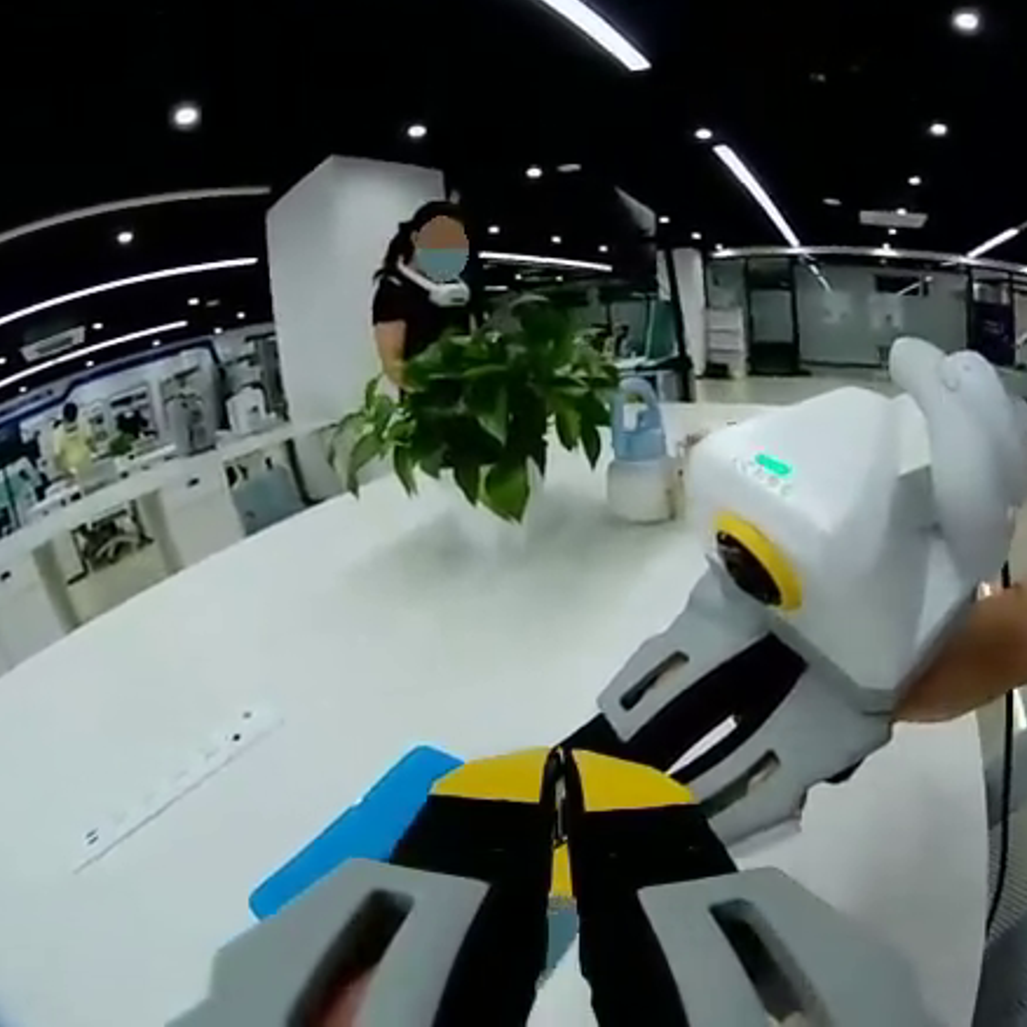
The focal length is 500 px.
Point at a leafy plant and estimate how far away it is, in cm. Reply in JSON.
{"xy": [479, 406], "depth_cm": 55.6}
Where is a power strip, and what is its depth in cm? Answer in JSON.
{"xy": [254, 723], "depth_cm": 38.1}
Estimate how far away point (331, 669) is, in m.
0.465
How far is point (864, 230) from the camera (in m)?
4.396
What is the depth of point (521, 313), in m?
0.638
